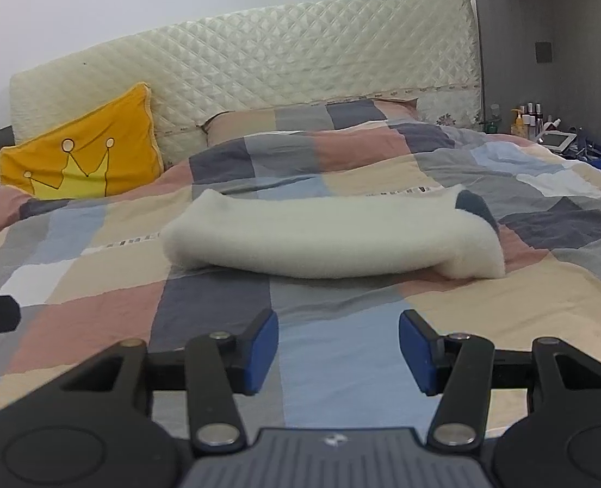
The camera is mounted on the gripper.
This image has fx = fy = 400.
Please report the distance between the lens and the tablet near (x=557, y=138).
Around 122.4 cm.
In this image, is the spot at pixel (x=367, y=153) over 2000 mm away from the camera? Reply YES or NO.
NO
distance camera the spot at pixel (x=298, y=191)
91.3 cm.
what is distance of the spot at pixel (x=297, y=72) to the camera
About 124.9 cm.
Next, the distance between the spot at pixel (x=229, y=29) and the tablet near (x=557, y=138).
My estimate is 123.5 cm.
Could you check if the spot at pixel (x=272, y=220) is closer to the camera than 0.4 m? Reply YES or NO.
NO
